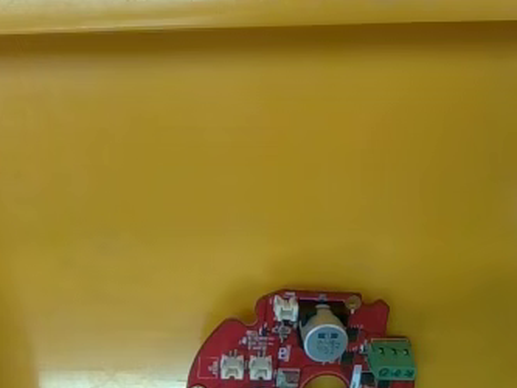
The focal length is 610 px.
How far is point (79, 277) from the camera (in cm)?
23.5
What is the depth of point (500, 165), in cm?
22.1
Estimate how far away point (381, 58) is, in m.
0.21
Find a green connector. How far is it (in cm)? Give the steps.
Location: (395, 359)
Opposite edges: (368, 360), (413, 360)
Size in pixels = 413 - 368 = 45 px
Real size ≈ 1.8 cm
Depth = focal length * real size / size in pixels = 610 * 1.8 / 45 = 24.4 cm
